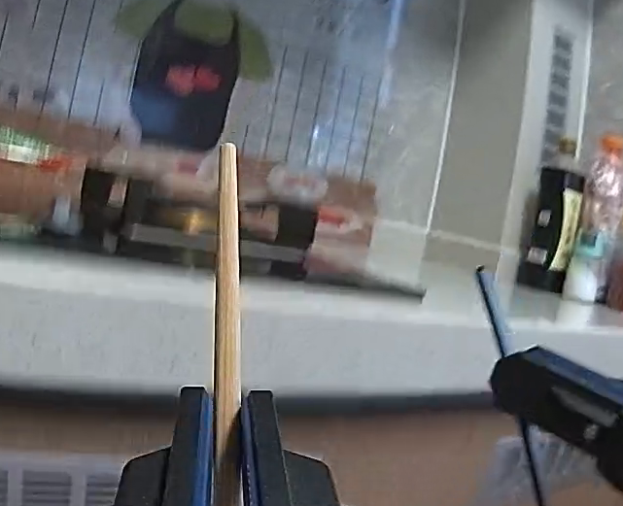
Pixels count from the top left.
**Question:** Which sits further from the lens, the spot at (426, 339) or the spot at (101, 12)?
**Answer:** spot at (101, 12)

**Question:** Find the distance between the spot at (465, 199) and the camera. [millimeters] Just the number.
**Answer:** 1103

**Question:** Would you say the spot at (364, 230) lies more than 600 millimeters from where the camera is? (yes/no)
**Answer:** Yes

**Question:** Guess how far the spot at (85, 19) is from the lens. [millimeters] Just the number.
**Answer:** 771

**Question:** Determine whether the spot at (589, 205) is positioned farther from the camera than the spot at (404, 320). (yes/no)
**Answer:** Yes

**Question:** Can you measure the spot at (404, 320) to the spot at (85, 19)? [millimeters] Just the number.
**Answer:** 665

